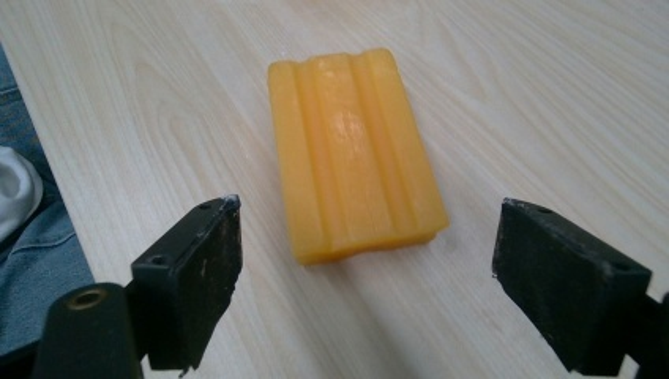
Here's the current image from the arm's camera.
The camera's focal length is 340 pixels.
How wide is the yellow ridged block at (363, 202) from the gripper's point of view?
6.8 centimetres
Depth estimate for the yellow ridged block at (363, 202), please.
15.4 centimetres
